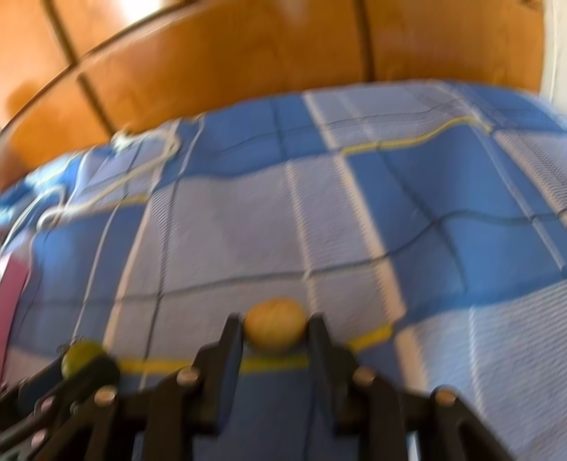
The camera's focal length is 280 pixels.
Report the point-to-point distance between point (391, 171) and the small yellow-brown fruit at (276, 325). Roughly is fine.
about 14cm
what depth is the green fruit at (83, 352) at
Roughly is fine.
about 11cm
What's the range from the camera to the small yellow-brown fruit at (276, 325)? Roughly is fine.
about 11cm
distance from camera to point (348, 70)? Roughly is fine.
about 33cm
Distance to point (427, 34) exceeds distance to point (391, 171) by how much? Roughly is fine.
about 9cm
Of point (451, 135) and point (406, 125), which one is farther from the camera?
point (406, 125)
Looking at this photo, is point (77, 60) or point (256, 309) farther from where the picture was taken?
point (77, 60)
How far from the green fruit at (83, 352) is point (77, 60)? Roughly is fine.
about 39cm
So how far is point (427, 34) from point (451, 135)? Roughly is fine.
about 22cm
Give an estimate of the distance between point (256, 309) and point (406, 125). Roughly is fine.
about 22cm
